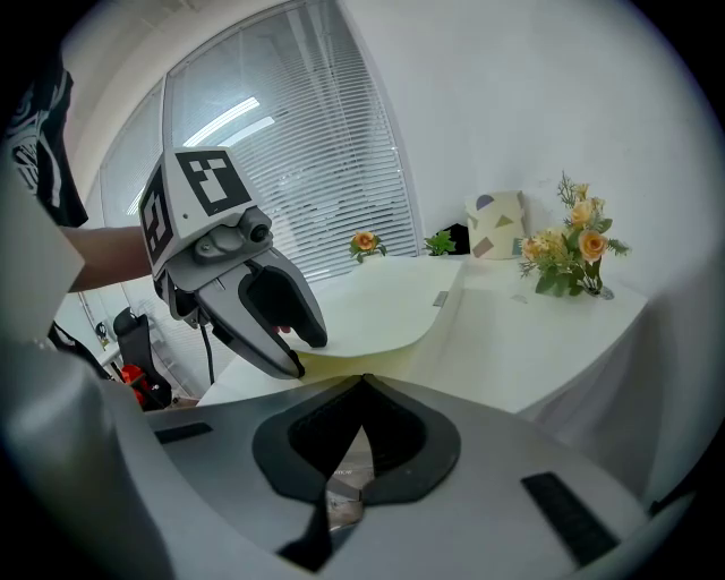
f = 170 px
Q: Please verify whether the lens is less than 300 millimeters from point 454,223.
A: no
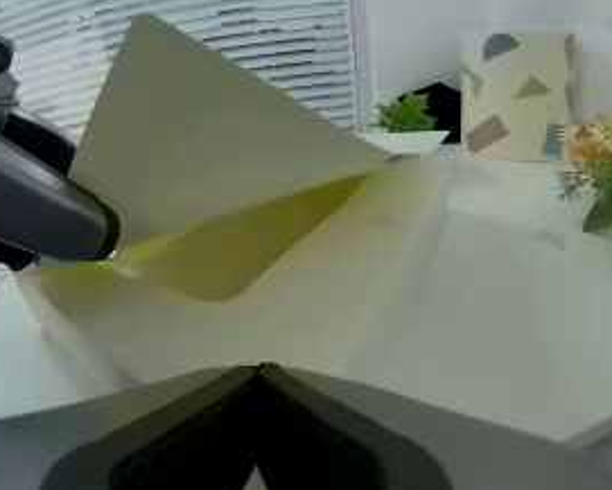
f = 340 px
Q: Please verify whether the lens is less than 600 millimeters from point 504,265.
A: yes
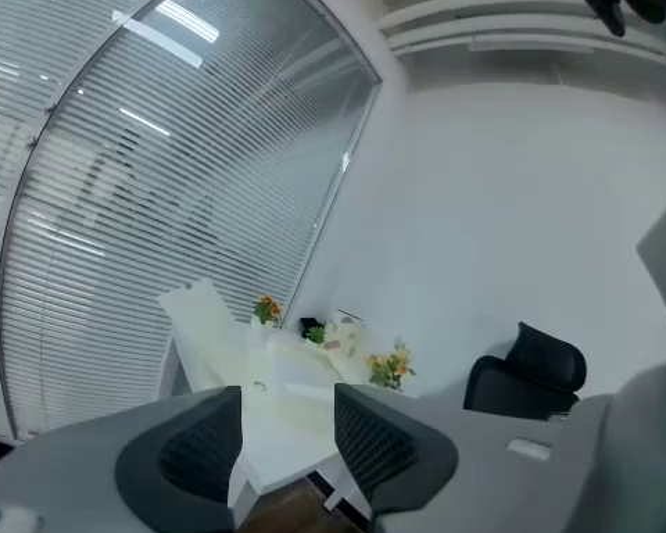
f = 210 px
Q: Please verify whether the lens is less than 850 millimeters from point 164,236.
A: yes
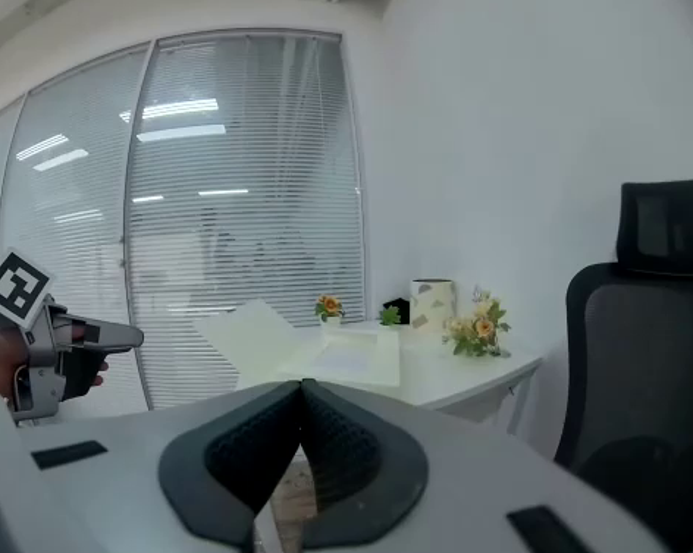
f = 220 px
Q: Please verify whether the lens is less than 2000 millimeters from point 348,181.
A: yes
